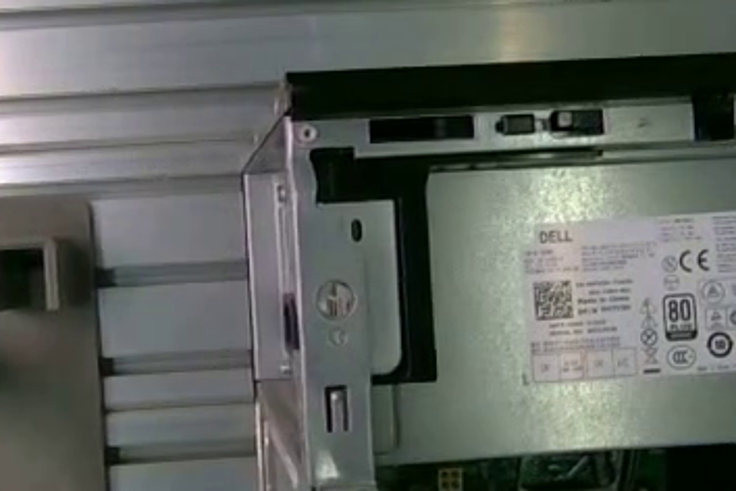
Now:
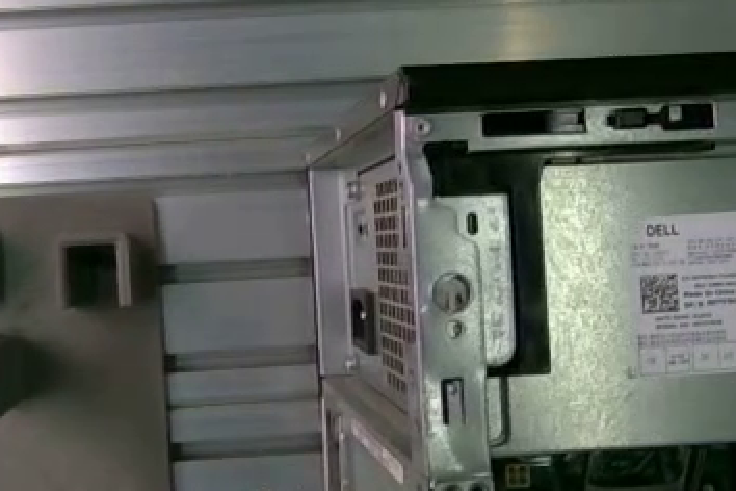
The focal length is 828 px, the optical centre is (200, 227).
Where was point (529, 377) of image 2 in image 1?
[418, 385]
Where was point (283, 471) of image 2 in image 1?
[219, 475]
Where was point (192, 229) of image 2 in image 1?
[133, 233]
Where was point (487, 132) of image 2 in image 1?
[374, 138]
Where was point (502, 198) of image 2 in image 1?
[388, 205]
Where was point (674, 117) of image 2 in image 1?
[564, 123]
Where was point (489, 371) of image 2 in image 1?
[375, 379]
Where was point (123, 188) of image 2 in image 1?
[60, 192]
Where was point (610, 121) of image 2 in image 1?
[498, 127]
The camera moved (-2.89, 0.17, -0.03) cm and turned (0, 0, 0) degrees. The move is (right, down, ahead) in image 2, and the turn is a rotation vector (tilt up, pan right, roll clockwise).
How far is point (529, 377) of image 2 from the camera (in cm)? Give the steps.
In image 1: (418, 385)
Lens distortion: small
Without the rotation = (418, 385) rotated by (0, 0, 0) degrees = (418, 385)
Disparity in x = 418 - 529 = -111 px
Pixels from centre = 418 - 200 = 218 px
Depth = (focal length * move right - pixels from centre * move ahead) / disparity = (828 * (-2.89) - 218 * (-0.03)) / (-111) = (-2392.92 - (-6.54)) / (-111) = -2386.38 / (-111) = 21.5 cm
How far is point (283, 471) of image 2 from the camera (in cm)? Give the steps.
In image 1: (219, 475)
Lens distortion: small
Without the rotation = (219, 475) rotated by (0, 0, 0) degrees = (219, 475)
Disparity in x = 219 - 283 = -64 px
Pixels from centre = 219 - 200 = 19 px
Depth = (focal length * move right - pixels from centre * move ahead) / disparity = (828 * (-2.89) - 19 * (-0.03)) / (-64) = (-2392.92 - (-0.57)) / (-64) = -2392.35 / (-64) = 37.4 cm
